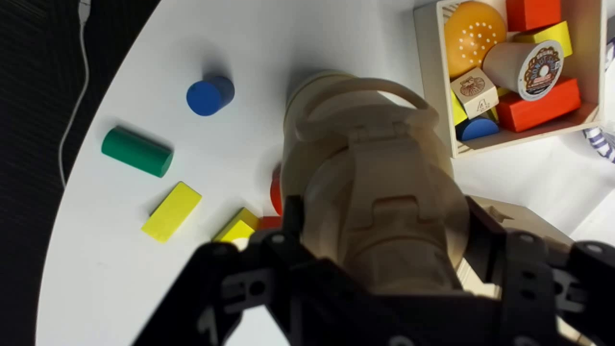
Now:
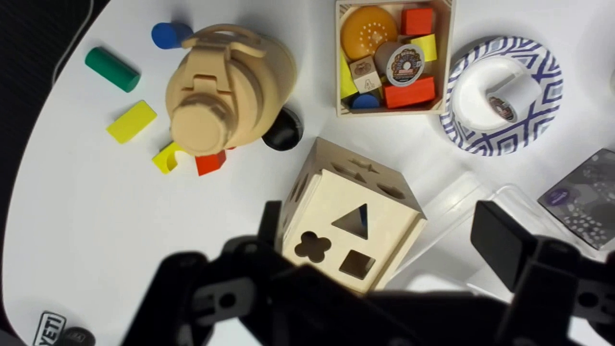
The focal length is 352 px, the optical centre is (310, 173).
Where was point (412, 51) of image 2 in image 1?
[550, 49]
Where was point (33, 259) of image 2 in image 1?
out of view
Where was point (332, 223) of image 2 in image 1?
hidden
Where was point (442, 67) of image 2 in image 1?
[591, 62]
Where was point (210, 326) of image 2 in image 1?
on the gripper
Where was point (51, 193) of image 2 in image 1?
[83, 315]
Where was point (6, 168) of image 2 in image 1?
[27, 260]
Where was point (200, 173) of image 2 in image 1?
hidden
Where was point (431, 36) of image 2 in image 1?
[562, 25]
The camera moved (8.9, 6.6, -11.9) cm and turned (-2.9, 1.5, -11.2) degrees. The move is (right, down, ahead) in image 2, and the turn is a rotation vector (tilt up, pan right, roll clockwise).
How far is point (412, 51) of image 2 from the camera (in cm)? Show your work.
Match in image 1: (550, 49)
Lens distortion: small
Without the rotation = (550, 49) rotated by (2.9, -1.5, 11.2) degrees = (561, 80)
Disparity in x = 561 - 412 = 149 px
Pixels from centre = 561 - 310 = 251 px
Depth = (focal length × move right - pixels from centre × move ahead) / disparity = (352 × 8.9 - 251 × (-11.9)) / 149 = (3132.8 - (-2986.9)) / 149 = 6119.7 / 149 = 41.1 cm
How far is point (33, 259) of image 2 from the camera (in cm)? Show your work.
Match in image 1: out of view, so can't triangulate
Estimated depth ≈ 62.2 cm
